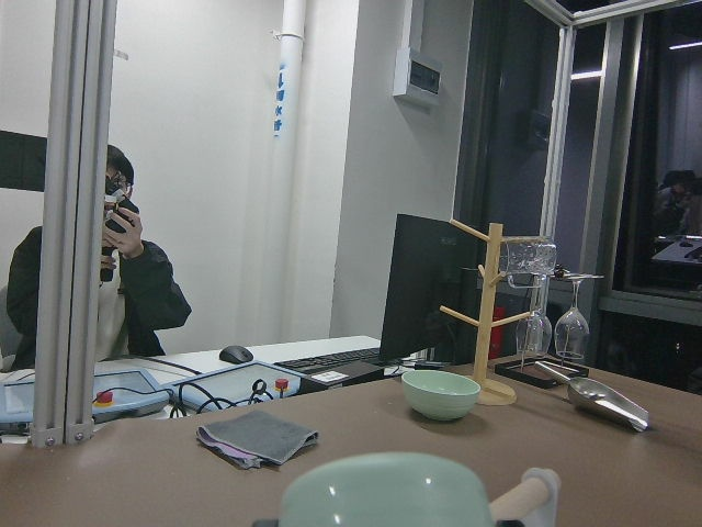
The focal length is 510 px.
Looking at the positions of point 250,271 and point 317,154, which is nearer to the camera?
point 317,154

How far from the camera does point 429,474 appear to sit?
0.141 m

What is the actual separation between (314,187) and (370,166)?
12.43 inches

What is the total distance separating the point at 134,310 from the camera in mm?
1471

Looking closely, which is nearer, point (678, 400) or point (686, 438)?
point (686, 438)

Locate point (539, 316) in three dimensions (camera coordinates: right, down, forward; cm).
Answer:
(42.9, 11.5, 116.8)

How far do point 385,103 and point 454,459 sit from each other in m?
2.316

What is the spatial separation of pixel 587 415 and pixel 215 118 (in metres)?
2.398

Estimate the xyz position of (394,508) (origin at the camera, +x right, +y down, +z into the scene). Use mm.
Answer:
(11, 63, 132)

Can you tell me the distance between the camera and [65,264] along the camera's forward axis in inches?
24.24

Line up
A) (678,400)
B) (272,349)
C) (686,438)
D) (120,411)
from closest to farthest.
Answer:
(686,438) → (120,411) → (678,400) → (272,349)

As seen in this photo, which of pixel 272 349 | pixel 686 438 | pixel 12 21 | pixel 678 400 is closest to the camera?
pixel 686 438

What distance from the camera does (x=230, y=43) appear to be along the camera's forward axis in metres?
2.748

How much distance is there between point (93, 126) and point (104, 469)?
1.329 ft

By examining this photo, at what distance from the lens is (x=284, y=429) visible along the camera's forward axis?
0.726m

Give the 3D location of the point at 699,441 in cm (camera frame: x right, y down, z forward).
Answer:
(58.2, 29.3, 84.8)

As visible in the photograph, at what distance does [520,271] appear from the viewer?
39.57 inches

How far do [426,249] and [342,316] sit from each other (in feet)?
5.041

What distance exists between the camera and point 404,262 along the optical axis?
1.101 metres

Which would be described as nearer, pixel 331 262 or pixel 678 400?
pixel 678 400

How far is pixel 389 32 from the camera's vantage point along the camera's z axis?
2681 millimetres

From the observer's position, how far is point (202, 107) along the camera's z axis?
268.8 centimetres

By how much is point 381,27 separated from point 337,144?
650 millimetres
